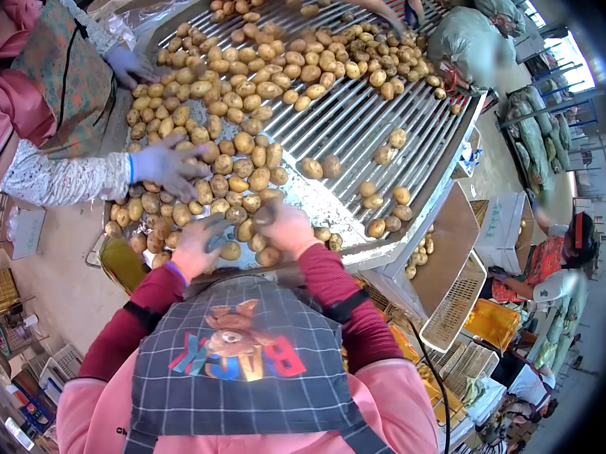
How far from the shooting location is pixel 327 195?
1.895 feet

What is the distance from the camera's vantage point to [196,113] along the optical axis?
0.50 meters

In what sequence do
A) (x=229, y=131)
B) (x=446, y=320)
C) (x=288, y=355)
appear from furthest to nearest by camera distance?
1. (x=446, y=320)
2. (x=229, y=131)
3. (x=288, y=355)

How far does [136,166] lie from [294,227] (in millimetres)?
342

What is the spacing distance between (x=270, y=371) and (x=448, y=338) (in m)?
1.23

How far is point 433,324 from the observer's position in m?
1.12

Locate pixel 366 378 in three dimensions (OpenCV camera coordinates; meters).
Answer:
(0.084, 0.187, 0.238)

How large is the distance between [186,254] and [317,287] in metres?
0.24

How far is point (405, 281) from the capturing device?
24.02 inches

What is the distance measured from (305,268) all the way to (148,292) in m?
0.28

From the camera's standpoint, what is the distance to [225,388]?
0.17 metres

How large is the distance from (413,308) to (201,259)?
0.59 meters

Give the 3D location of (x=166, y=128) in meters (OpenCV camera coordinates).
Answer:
(-0.323, -0.241, 0.455)

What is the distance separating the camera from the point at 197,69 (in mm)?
436

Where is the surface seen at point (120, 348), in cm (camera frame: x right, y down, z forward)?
(-26.8, 18.9, 23.4)

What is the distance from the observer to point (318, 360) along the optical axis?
226 mm

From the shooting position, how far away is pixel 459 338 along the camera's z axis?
1404 mm

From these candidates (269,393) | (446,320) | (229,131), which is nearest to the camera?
(269,393)

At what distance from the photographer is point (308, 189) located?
567 mm

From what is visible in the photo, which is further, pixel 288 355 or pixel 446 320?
pixel 446 320

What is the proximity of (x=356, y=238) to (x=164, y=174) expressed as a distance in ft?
1.58

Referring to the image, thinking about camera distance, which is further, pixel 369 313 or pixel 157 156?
pixel 157 156
